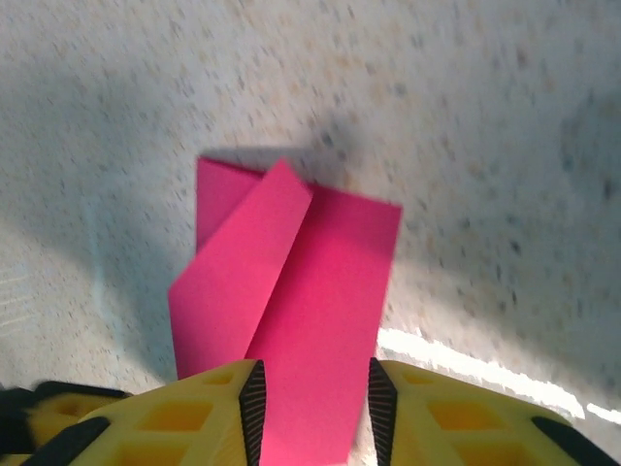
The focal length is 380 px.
Say whether the paper at (x=313, y=337) is less than 7.2 centimeters from the pincer tips. Yes or no?
yes
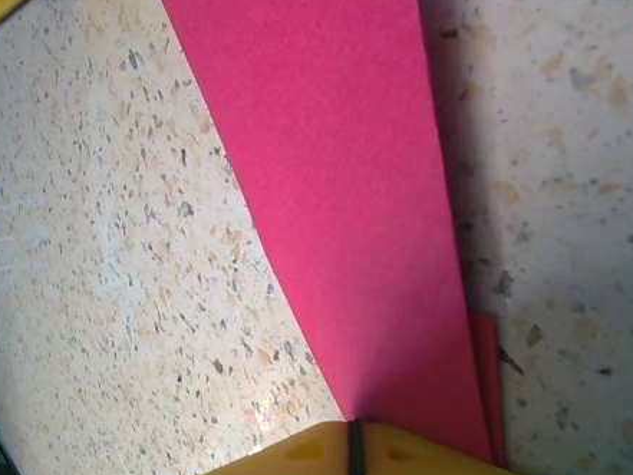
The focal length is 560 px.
Say whether the paper at (x=292, y=5) is less than 20 centimeters from the pincer tips. Yes or no?
yes
